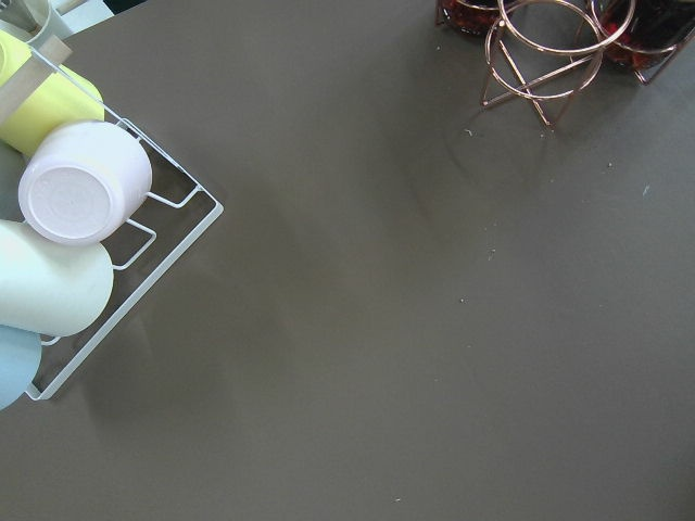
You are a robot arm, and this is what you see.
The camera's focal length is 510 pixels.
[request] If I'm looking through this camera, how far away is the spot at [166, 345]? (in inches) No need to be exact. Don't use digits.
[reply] Seventeen inches.
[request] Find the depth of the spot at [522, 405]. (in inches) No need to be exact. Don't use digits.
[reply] Fifteen inches.
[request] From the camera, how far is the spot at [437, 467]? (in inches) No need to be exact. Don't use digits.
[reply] Fifteen inches.
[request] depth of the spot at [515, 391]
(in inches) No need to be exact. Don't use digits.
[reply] Fifteen inches.
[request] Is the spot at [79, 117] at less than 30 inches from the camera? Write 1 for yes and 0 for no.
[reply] 1
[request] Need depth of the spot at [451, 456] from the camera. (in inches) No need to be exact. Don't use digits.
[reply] Fifteen inches.
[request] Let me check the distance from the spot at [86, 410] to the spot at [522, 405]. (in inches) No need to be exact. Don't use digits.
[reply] Fourteen inches.
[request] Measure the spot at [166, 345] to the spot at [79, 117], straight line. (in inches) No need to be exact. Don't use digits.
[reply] Eight inches.
